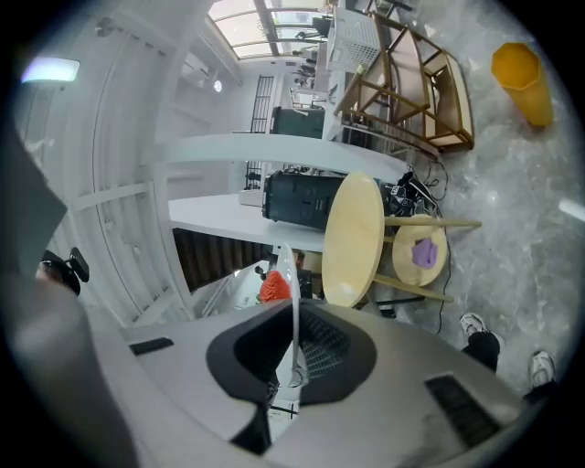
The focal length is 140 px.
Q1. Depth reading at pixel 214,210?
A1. 6.8 feet.

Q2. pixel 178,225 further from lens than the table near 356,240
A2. Yes.

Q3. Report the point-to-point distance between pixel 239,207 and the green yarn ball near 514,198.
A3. Can't see any green yarn ball.

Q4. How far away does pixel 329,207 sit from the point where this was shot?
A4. 4.6 feet.

